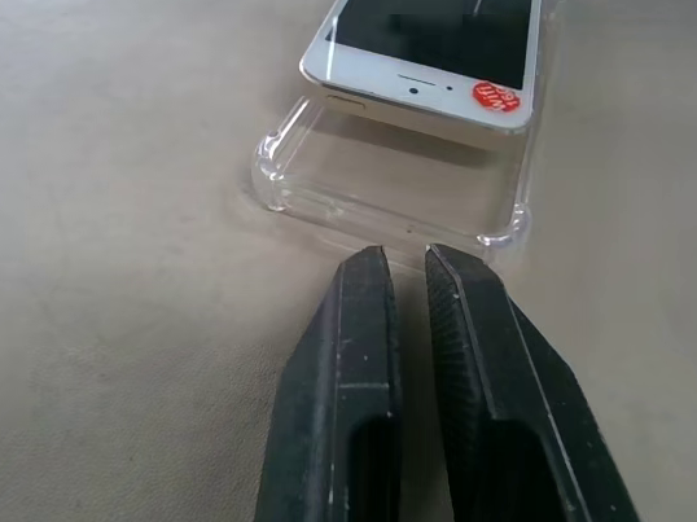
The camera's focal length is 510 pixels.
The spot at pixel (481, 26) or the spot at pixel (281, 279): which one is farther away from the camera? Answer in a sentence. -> Comparing the spot at pixel (481, 26) with the spot at pixel (281, 279), the object at greater depth is the spot at pixel (481, 26).
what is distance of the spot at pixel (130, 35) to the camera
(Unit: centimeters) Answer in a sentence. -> The depth of the spot at pixel (130, 35) is 14.5 centimetres.
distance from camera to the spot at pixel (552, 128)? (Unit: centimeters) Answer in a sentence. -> The estimated depth of the spot at pixel (552, 128) from the camera is 13.9 centimetres.
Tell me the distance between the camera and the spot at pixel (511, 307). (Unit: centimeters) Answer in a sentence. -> The spot at pixel (511, 307) lies at roughly 7.1 centimetres from the camera.
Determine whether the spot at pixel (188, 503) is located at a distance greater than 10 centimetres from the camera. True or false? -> false
